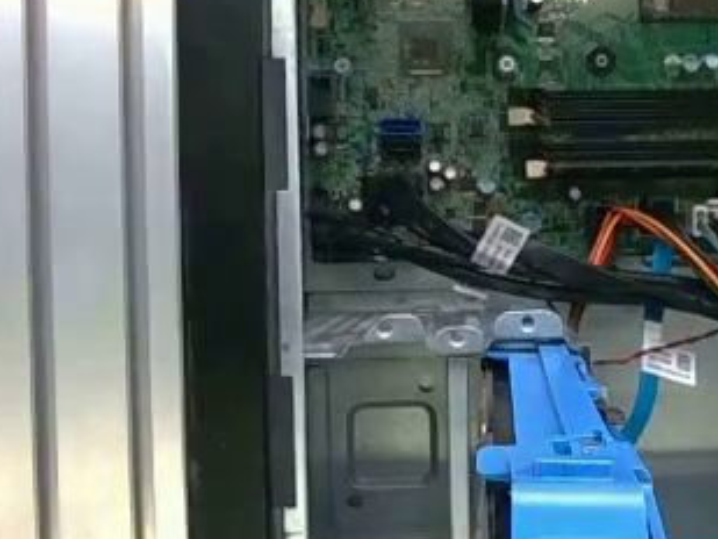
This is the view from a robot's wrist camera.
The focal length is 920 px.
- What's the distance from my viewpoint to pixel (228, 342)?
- Depth: 222 mm.
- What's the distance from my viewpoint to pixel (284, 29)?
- Depth: 226 mm.
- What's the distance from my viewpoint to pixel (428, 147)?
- Depth: 371 mm.
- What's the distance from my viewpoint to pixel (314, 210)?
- Depth: 361 mm.
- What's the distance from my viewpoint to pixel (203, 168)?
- Depth: 221 mm.
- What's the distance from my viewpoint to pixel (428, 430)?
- Depth: 392 mm.
